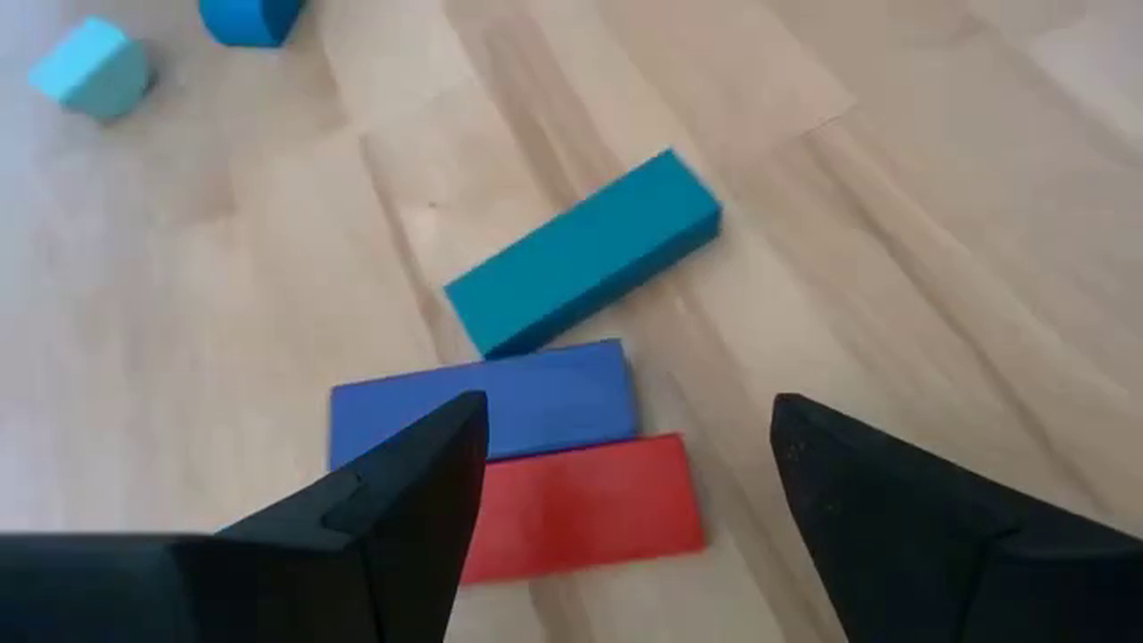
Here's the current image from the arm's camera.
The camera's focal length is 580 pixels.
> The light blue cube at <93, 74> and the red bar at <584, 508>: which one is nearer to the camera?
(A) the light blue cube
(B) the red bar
B
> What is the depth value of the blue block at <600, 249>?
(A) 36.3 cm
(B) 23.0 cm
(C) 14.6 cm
C
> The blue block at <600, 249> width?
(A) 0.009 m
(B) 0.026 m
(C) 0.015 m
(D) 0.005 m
B
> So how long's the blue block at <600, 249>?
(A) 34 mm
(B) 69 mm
B
